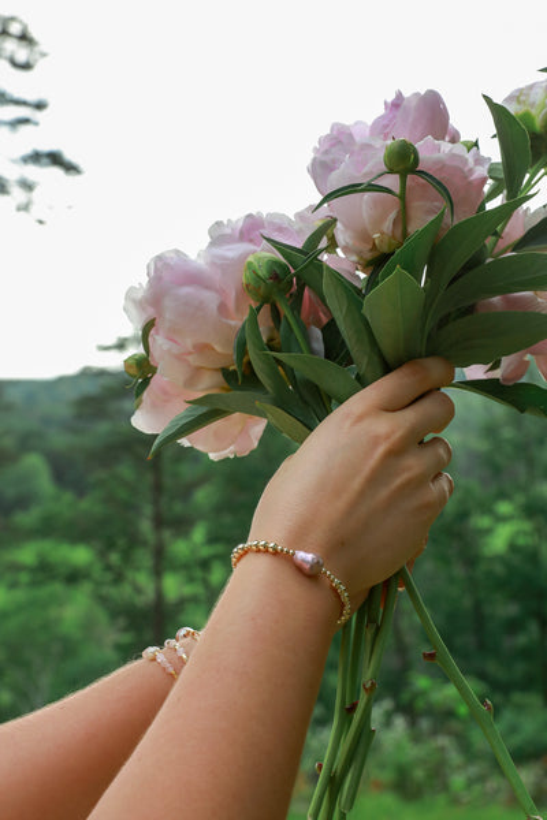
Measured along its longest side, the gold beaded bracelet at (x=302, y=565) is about 2.4 in.
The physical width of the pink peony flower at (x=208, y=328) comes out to 5.0 in.
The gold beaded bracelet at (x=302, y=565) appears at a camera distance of 26.4 in.
